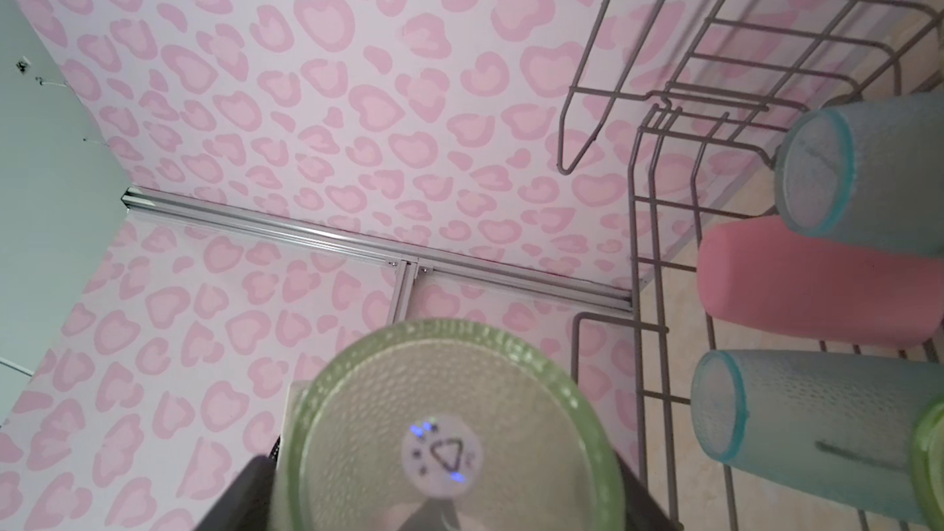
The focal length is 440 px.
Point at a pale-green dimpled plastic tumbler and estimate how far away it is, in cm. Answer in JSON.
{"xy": [445, 378], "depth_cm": 7.8}
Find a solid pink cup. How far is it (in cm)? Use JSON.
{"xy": [820, 285], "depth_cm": 25.5}
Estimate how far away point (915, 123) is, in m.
0.185
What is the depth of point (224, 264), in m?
0.817
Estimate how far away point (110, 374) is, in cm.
71.3
